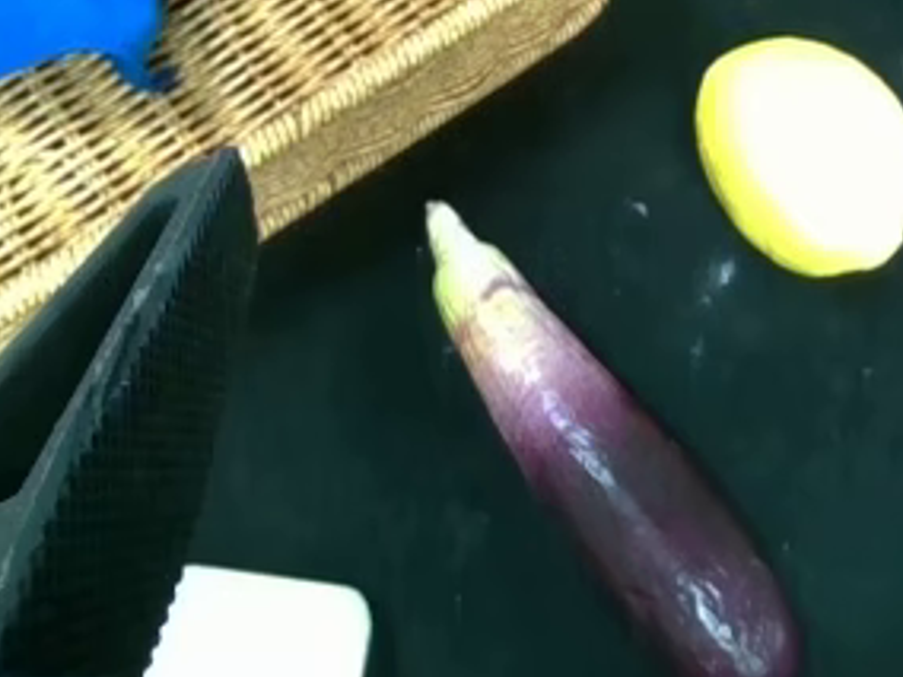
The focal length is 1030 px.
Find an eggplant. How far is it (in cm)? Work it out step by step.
Location: (615, 478)
Edges: (544, 499), (649, 417)
Size in the image = √((649 − 544)² + (499 − 417)²) = 133 px
Physical size ≈ 3.8 cm
Depth = focal length × physical size ÷ size in the image = 1030 × 3.8 ÷ 133 = 29.4 cm
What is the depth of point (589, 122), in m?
0.360
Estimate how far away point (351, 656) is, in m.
0.278
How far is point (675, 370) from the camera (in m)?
0.336
